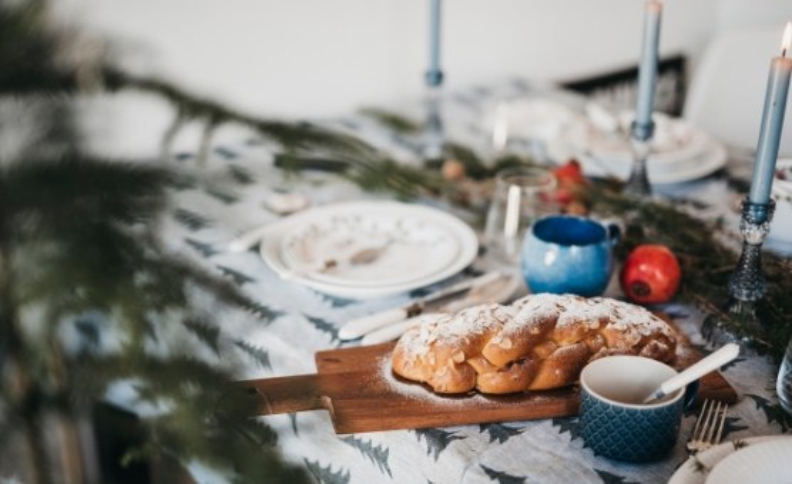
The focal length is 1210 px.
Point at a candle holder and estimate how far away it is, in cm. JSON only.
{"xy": [745, 282], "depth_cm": 128.2}
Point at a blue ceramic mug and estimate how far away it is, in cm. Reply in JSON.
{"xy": [627, 409], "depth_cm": 106.4}
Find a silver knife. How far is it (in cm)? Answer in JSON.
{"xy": [416, 306], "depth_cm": 132.1}
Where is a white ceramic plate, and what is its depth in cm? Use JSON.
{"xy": [375, 279], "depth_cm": 140.1}
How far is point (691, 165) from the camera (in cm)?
173.8
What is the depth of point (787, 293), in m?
1.31
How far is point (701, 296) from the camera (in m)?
1.33
